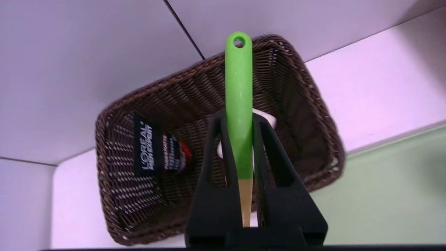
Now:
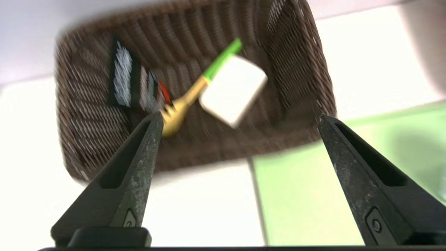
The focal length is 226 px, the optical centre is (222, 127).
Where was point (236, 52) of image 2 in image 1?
hidden
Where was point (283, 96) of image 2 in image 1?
[295, 135]
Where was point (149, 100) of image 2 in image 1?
[171, 160]
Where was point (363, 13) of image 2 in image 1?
[361, 41]
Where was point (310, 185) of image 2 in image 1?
[341, 222]
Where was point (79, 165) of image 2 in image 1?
[117, 227]
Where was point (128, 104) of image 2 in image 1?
[152, 167]
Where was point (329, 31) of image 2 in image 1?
[330, 65]
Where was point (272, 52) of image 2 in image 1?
[278, 95]
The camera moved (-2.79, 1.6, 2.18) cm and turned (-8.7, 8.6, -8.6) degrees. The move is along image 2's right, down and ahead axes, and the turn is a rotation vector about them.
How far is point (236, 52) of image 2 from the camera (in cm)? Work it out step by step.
In image 1: hidden, so can't triangulate
Depth by eye ≈ 34.3 cm
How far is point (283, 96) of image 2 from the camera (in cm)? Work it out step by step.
In image 1: (295, 135)
Lens distortion: small
Without the rotation = (295, 135) rotated by (8.7, -8.6, 8.6) degrees = (260, 109)
Shift in x = 260 − 283 = -23 px
Pixels from centre = 260 − 222 = 38 px
Depth = (focal length × move right − pixels from centre × move ahead) / shift = (226 × (-2.79) − 38 × 2.18) / (-23) = (-630.54 − 82.84) / (-23) = -713.38 / (-23) = 31.0 cm
